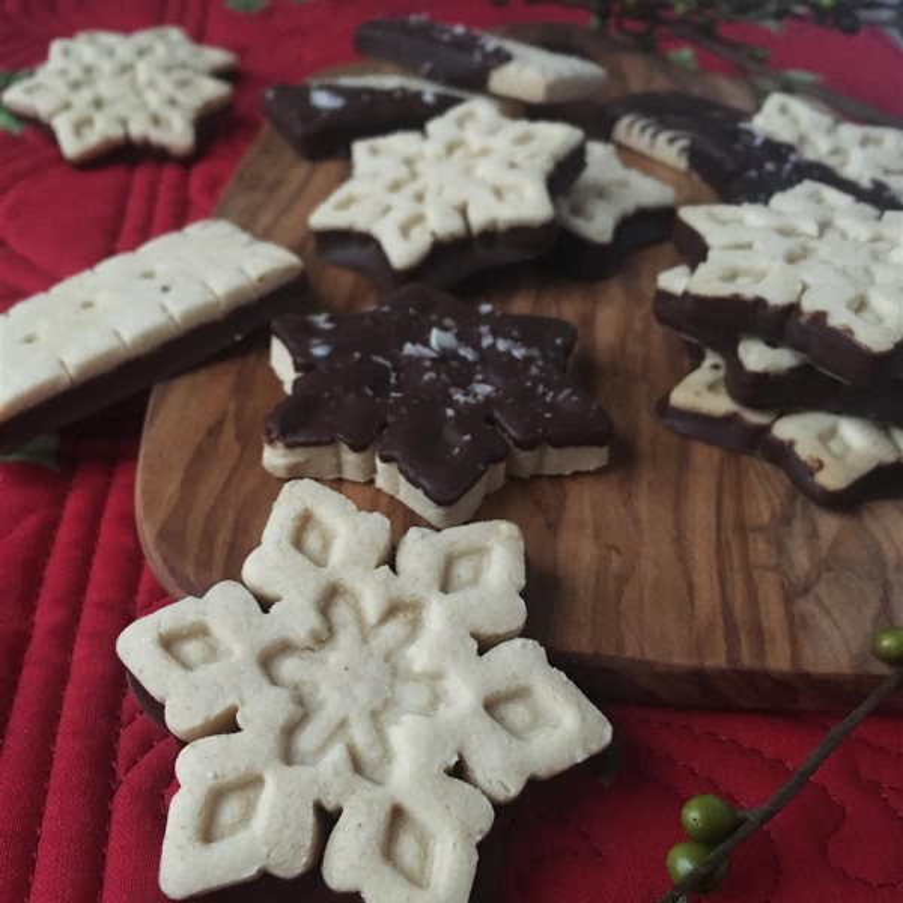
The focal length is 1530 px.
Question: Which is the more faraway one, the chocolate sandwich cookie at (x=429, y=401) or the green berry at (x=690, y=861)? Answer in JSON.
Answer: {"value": "chocolate sandwich cookie"}

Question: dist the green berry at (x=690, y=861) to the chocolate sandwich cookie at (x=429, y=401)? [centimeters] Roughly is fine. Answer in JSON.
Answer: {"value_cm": 9}

